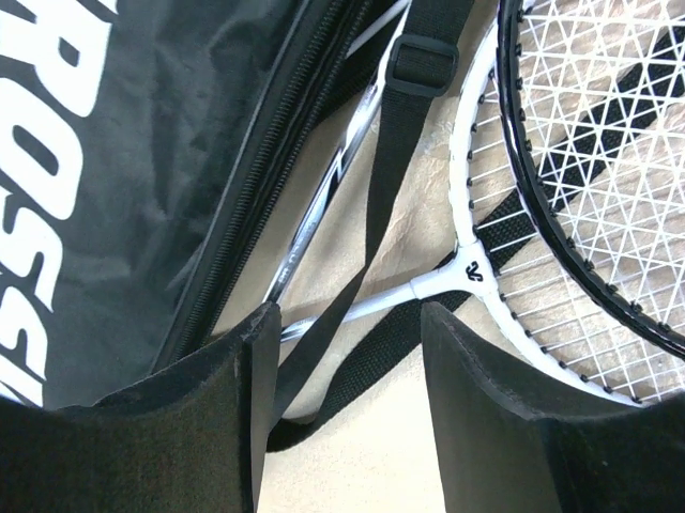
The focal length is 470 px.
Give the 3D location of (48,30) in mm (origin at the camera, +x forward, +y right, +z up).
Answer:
(194, -121, 93)

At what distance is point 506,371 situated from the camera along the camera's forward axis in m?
0.09

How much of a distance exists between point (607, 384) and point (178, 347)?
182 millimetres

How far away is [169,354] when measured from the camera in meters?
0.21

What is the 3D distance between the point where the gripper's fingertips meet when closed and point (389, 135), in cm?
6.5

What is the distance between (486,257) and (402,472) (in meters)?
0.12

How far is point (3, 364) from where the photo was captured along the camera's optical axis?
24.2 cm

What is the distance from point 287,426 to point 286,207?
109mm

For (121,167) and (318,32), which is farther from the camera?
(121,167)

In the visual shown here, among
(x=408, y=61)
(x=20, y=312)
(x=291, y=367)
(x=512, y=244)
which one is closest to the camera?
(x=408, y=61)

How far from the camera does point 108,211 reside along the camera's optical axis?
0.21m

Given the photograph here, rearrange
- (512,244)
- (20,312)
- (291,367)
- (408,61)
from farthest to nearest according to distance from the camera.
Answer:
(20,312) → (291,367) → (512,244) → (408,61)

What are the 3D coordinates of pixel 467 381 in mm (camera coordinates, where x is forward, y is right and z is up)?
(88, 24, -24)

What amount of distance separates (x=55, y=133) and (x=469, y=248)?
7.19 inches

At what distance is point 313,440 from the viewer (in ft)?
0.76

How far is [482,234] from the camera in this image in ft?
0.58

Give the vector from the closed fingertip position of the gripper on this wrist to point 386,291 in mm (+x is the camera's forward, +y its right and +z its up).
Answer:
(45, 16, 3)

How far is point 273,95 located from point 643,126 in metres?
0.13

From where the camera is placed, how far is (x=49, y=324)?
22.5cm

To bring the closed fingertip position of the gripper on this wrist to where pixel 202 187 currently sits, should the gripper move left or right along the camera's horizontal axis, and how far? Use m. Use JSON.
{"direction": "left", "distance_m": 0.059}

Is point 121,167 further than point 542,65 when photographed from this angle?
Yes

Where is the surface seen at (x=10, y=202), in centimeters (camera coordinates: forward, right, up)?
(22.0, -15.6, 2.5)

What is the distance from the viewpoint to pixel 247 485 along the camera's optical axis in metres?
0.10

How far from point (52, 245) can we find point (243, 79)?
0.401ft

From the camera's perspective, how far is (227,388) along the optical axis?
8.7 centimetres

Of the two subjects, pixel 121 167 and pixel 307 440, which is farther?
pixel 307 440

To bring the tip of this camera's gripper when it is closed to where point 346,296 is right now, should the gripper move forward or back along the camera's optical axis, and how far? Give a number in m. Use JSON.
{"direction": "forward", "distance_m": 0.042}
